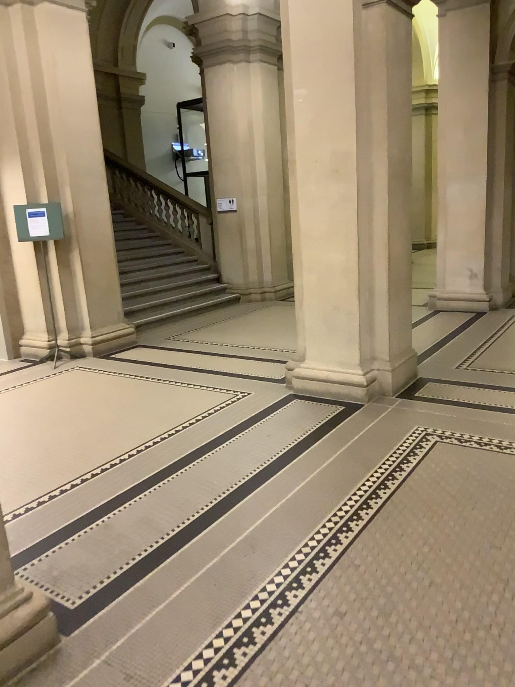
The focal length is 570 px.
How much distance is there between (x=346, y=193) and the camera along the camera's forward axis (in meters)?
4.45

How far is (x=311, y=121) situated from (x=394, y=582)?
3415 millimetres

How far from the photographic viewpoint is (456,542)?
271 cm

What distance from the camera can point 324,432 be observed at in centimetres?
410

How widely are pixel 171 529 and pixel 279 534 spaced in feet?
1.86

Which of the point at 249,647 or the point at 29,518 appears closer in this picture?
the point at 249,647

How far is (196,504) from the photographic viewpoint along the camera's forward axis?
321cm

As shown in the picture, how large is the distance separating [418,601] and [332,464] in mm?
1314

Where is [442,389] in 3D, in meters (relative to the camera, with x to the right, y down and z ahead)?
(1.57, 0.45, 4.78)

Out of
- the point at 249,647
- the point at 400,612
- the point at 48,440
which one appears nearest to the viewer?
the point at 249,647

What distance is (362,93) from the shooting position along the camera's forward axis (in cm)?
440

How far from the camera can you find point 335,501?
10.3 ft

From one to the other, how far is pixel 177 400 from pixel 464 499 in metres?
2.64

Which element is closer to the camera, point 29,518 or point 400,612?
point 400,612

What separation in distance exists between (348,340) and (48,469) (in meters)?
2.51

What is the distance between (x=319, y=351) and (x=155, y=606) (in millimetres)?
2890

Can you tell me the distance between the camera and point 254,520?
9.89ft

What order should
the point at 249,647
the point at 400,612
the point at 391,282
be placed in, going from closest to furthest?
1. the point at 249,647
2. the point at 400,612
3. the point at 391,282

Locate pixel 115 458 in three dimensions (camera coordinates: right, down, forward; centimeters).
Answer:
(-96, 84, 388)

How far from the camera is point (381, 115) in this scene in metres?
4.51

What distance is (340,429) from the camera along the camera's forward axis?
4.14m

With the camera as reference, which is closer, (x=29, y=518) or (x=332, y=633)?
(x=332, y=633)

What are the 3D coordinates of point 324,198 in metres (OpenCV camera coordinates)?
(0.54, -1.10, 4.54)
